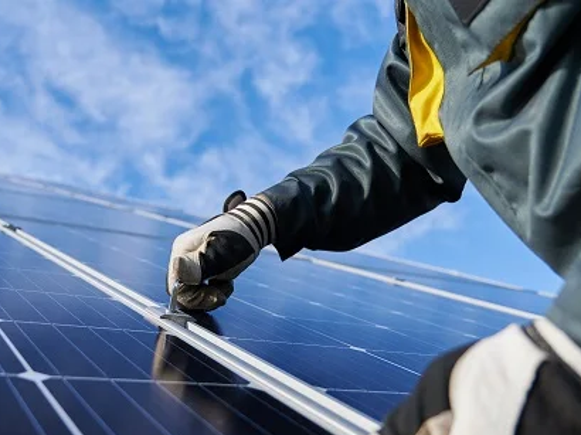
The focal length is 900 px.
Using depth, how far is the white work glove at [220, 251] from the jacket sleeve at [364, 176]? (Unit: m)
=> 0.23
